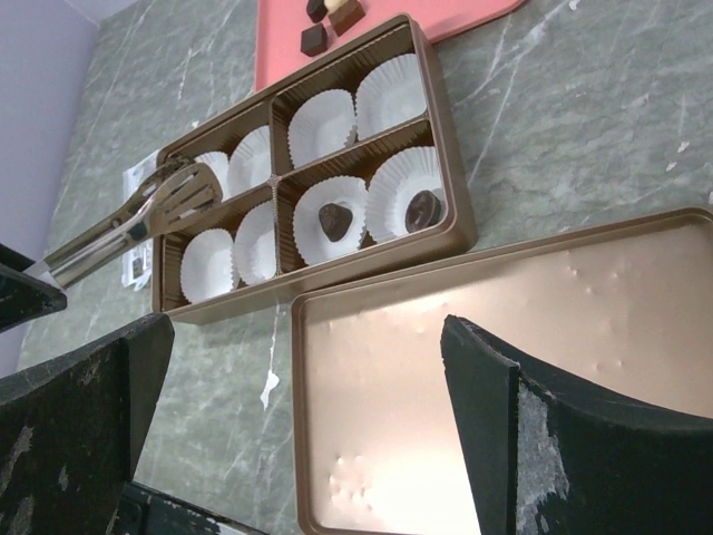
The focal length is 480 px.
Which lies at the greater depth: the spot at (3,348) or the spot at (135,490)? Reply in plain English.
It would be the spot at (3,348).

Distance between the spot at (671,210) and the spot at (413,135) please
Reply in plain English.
Around 7.4 in, point to point.

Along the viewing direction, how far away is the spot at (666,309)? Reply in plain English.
The camera is 12.3 in from the spot at (666,309).

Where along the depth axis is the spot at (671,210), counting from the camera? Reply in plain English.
Maybe 12.3 in.

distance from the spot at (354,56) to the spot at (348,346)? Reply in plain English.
About 10.3 in, straight-line.

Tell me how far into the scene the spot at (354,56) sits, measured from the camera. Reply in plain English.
17.3 in, roughly.

